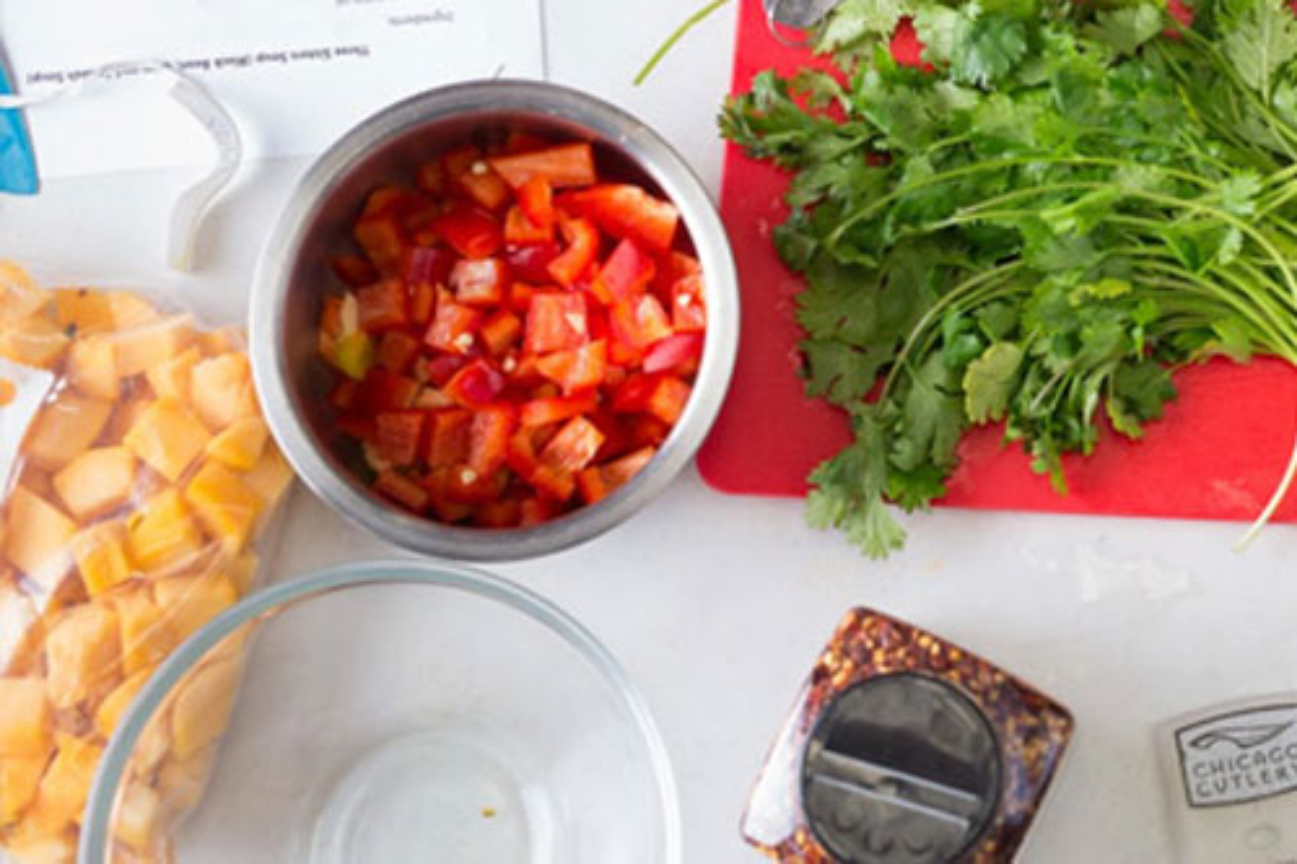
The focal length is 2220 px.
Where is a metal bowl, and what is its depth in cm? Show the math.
Location: (330, 232)
Edges: (268, 413), (683, 164)
Apparent size = sqrt((683 - 268)**2 + (413 - 164)**2) = 484 px
Actual size ~ 14.9 cm
Distance = focal length * actual size / apparent size = 2220 * 14.9 / 484 = 68.3 cm
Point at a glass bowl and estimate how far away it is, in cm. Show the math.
Location: (385, 735)
Edges: (110, 745), (654, 730)
Apparent size = sqrt((654 - 110)**2 + (745 - 730)**2) = 544 px
Actual size ~ 17.0 cm
Distance = focal length * actual size / apparent size = 2220 * 17.0 / 544 = 69.4 cm
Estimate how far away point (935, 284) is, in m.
0.693
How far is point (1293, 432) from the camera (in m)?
0.712
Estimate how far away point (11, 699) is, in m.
0.681
